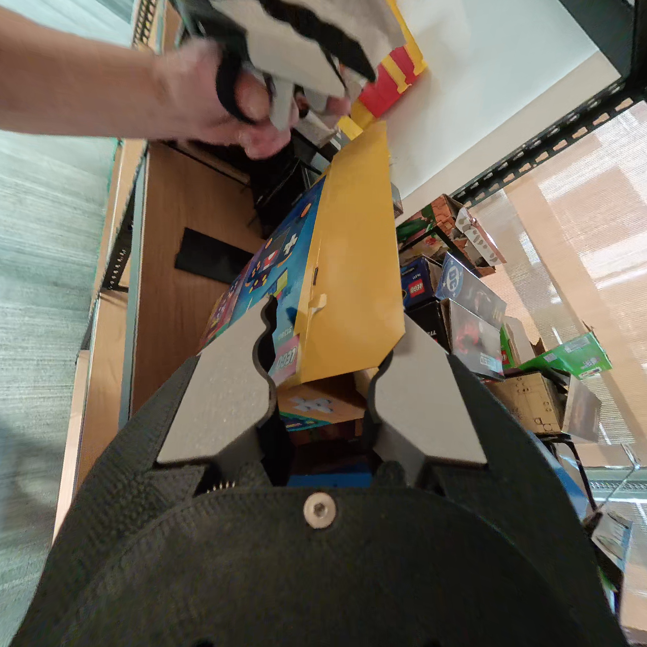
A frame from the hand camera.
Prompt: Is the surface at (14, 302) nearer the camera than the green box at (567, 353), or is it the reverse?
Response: green box at (567, 353)

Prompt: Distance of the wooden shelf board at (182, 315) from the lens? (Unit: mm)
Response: 346

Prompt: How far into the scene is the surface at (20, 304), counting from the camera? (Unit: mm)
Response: 1109

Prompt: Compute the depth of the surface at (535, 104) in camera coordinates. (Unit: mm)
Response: 588

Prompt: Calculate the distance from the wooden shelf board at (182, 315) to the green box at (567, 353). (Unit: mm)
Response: 508

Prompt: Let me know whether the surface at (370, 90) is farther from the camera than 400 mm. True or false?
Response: True

